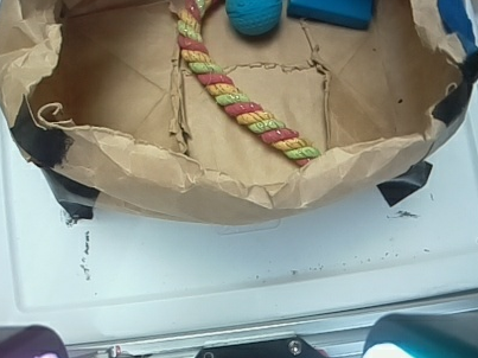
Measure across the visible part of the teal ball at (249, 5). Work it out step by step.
True size ~ 3.9 cm
Edges: (225, 5), (281, 5)
Size in pixels = 281 - 225 = 56 px
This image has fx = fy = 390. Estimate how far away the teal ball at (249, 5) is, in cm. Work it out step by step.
Distance = focal length * true size / size in pixels = 390 * 3.9 / 56 = 27.2 cm
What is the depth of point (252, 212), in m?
0.16
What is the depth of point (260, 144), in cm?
27.9
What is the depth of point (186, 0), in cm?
28.9
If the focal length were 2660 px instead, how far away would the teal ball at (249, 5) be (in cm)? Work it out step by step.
Distance = focal length * true size / size in pixels = 2660 * 3.9 / 56 = 185.2 cm
